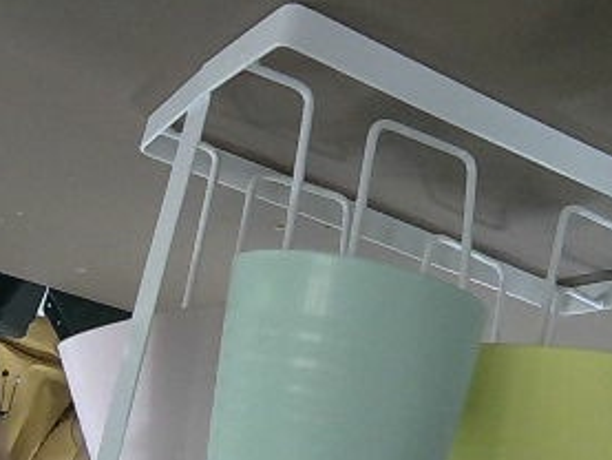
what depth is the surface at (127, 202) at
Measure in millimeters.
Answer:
521 millimeters
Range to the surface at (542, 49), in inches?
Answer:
11.9 inches
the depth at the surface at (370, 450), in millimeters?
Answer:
252 millimeters
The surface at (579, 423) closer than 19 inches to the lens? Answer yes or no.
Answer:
Yes
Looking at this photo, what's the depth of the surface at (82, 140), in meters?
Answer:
0.454 meters
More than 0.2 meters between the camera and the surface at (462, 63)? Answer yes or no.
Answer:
Yes
